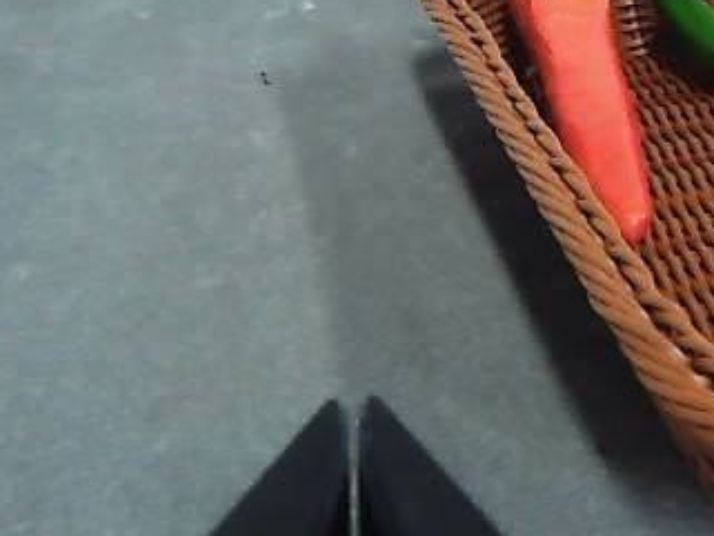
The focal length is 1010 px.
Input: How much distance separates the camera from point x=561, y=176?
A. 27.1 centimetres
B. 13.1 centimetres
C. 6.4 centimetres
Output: A
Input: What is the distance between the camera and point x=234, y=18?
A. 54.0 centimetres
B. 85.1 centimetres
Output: A
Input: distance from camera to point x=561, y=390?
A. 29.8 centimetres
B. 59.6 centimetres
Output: A
